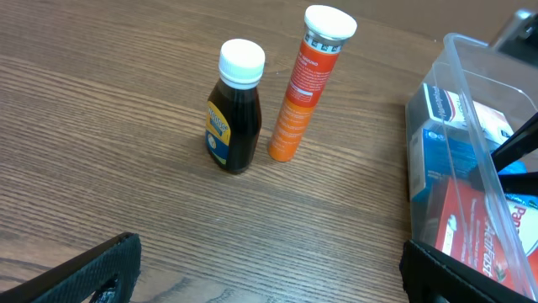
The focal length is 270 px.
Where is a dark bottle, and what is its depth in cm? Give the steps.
Location: (234, 113)
Endpoints: (208, 104), (259, 106)
Apparent size = √((259 − 208)² + (106 − 104)²) = 51 px
True size ≈ 4.0 cm
Depth = focal length × true size / apparent size = 270 × 4.0 / 51 = 21.2 cm
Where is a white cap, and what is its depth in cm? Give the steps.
Location: (241, 61)
Endpoints: (242, 39), (242, 88)
Apparent size = 88 − 39 = 49 px
True size ≈ 3.4 cm
Depth = focal length × true size / apparent size = 270 × 3.4 / 49 = 18.7 cm
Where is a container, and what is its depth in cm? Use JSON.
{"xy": [331, 25], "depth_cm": 16.8}
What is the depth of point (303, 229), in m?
0.232
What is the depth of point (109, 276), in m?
0.078
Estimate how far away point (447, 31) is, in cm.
53.5
